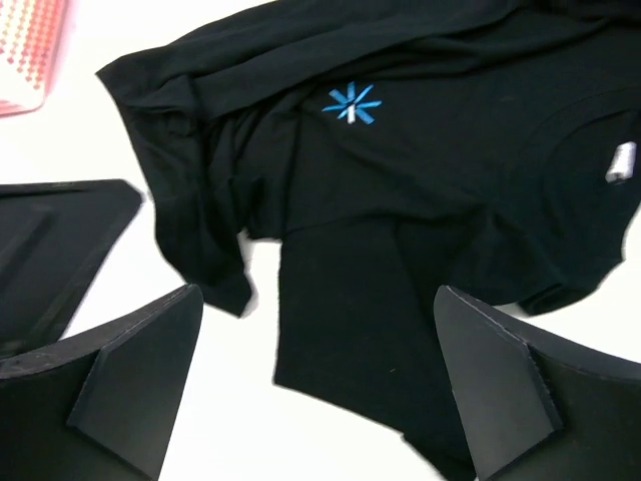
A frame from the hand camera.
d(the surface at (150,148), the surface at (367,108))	8.7 inches.
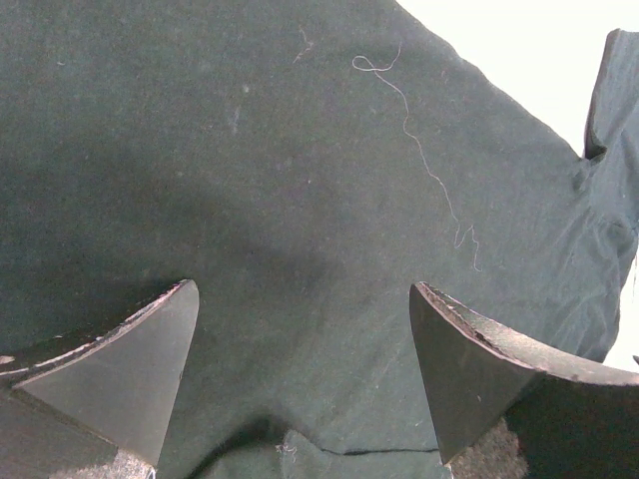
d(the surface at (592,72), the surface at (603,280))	10.1 inches.
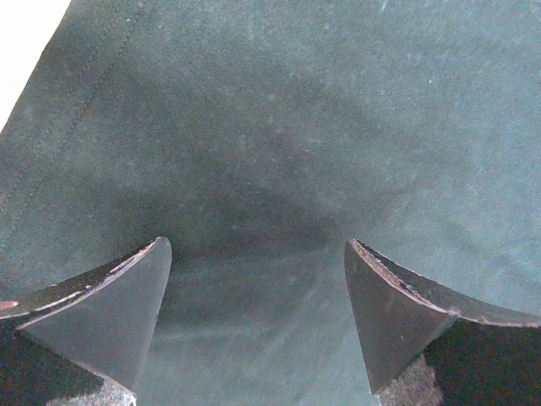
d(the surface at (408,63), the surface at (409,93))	0.5 inches.
